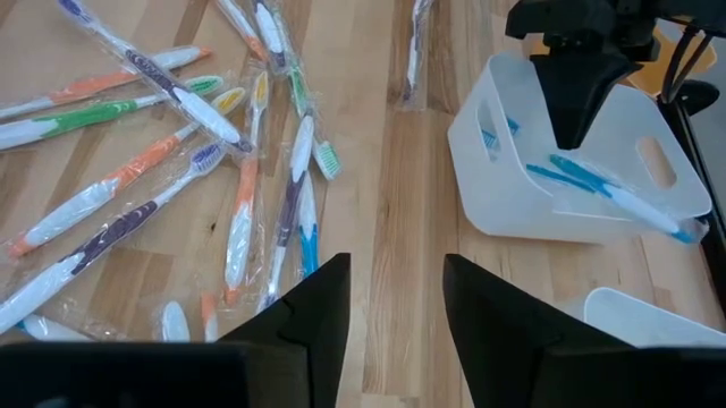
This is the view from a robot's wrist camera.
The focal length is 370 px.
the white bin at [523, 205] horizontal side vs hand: right
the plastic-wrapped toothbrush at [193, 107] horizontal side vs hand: left
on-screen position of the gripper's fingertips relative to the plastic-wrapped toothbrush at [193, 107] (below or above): below
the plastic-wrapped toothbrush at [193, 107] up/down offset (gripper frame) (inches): up by 1.2
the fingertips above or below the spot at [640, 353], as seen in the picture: above
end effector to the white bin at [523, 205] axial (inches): 6.1
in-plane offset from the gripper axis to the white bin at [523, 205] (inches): right by 4.2 / down by 1.5
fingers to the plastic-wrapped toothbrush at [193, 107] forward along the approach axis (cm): 17.8
